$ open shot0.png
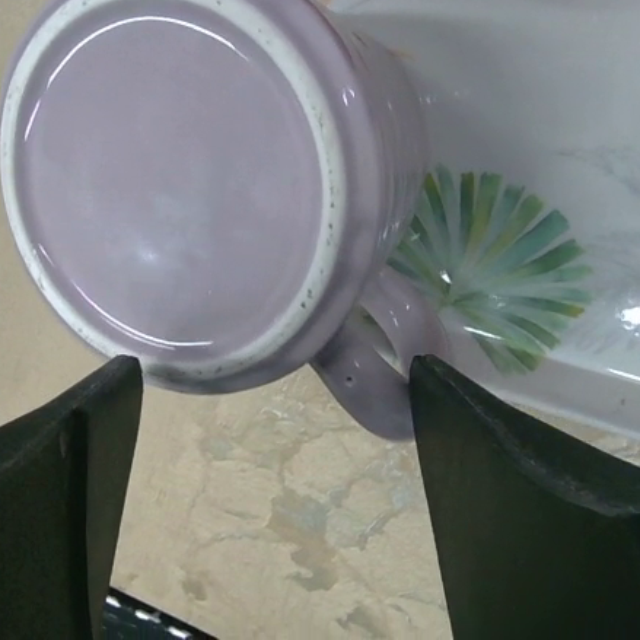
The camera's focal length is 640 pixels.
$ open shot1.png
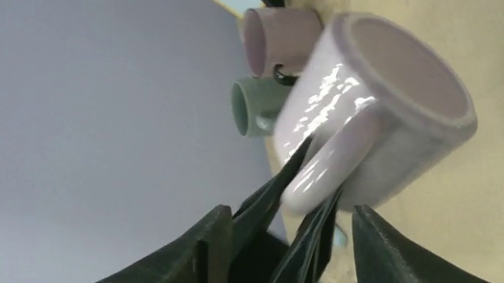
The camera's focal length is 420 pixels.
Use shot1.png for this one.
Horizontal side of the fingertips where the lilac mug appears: right
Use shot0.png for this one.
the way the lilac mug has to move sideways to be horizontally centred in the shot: right.
